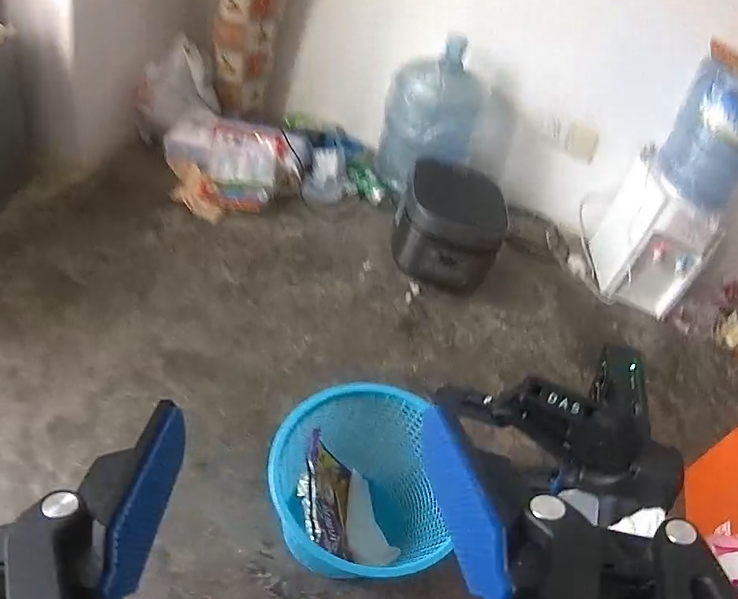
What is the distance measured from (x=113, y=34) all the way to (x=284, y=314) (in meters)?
0.851

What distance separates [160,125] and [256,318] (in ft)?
2.280

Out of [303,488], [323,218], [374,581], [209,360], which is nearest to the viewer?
[303,488]

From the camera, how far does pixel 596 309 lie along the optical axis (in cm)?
128.5

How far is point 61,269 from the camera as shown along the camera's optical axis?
2.900 feet

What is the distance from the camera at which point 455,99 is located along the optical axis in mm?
1143

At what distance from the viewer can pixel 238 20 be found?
113.9 cm

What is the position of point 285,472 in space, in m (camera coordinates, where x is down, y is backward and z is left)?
(0.211, -0.556, 0.098)

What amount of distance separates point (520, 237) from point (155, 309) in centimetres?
104.4

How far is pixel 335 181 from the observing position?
1.259 metres

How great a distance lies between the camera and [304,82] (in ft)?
4.745

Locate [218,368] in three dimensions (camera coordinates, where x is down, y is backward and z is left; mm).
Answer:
(126, -843, 272)

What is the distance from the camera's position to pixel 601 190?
141.5cm

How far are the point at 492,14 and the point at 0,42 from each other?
128.4cm

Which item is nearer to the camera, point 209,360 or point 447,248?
point 209,360

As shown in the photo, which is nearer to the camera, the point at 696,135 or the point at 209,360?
the point at 209,360

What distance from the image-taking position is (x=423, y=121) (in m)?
1.186
